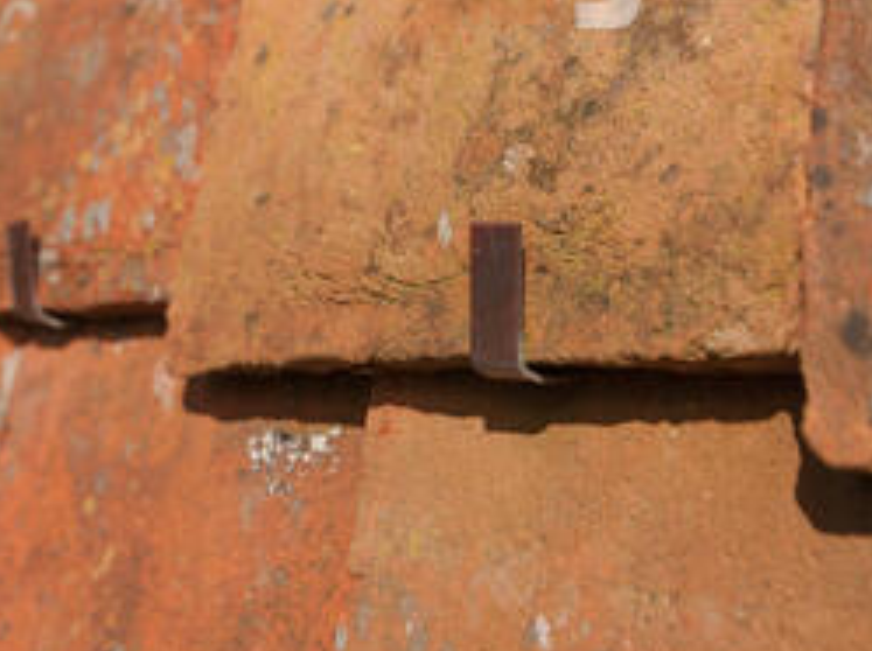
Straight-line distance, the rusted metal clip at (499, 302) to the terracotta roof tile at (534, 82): four centimetres.
